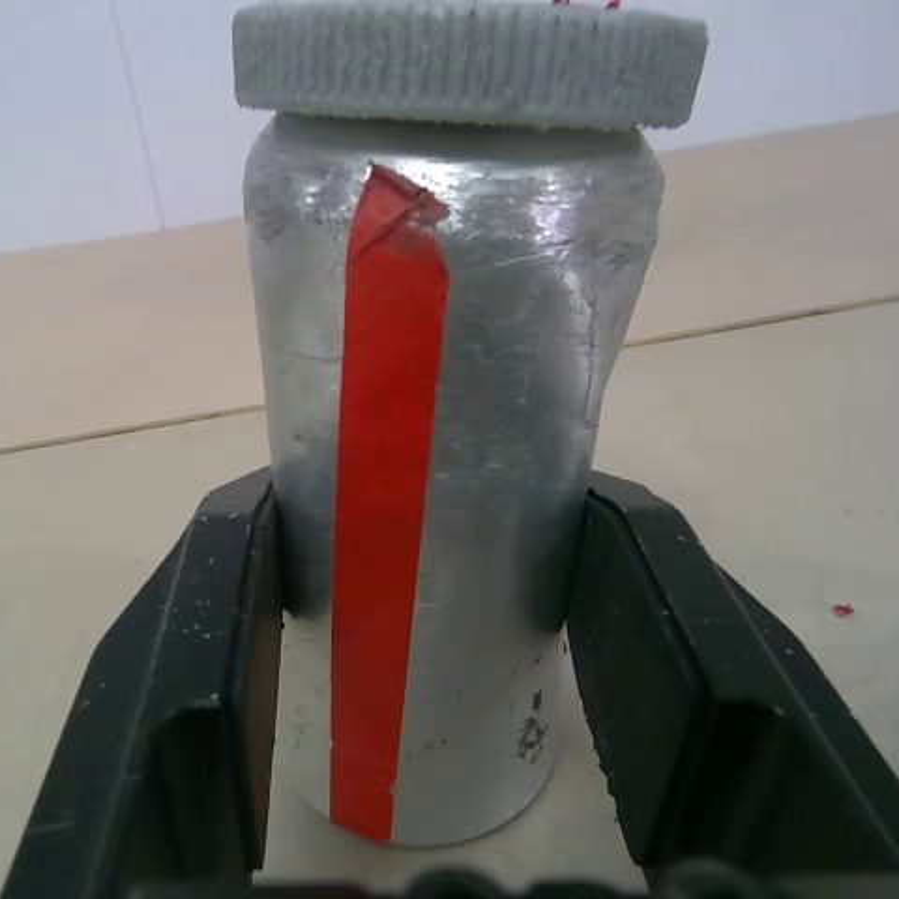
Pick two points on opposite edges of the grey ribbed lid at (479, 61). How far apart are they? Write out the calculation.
Physical span ≈ 4.2 cm
Opposite edges: (235, 50), (699, 71)
Span in the image = √((699 - 235)² + (71 - 50)²) = 464 px
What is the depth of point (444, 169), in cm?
6.4
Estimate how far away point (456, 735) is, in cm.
8.9
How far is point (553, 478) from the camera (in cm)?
7.6
